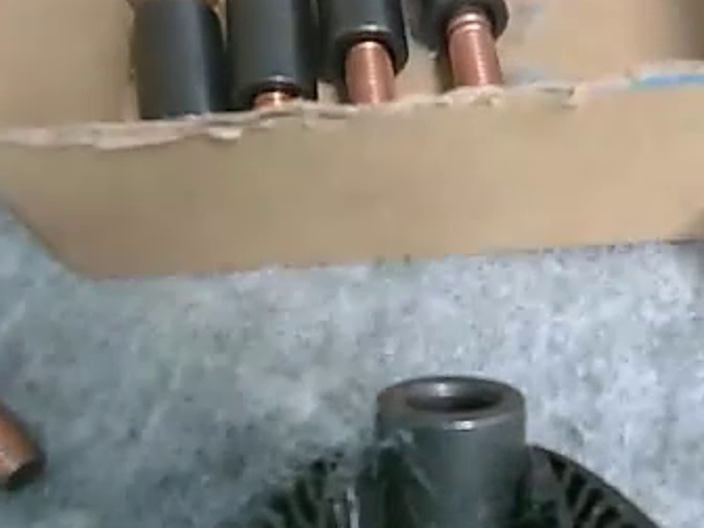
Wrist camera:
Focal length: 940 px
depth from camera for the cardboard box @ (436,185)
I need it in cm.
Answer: about 15.6 centimetres
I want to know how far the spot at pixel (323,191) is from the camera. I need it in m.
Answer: about 0.159 metres
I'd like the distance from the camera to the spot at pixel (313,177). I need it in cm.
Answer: about 15.5 centimetres
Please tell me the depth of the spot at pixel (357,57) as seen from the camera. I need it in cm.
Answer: about 19.2 centimetres
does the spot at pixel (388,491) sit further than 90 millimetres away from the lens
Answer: yes
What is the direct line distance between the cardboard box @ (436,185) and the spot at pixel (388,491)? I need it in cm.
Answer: about 6.1 centimetres
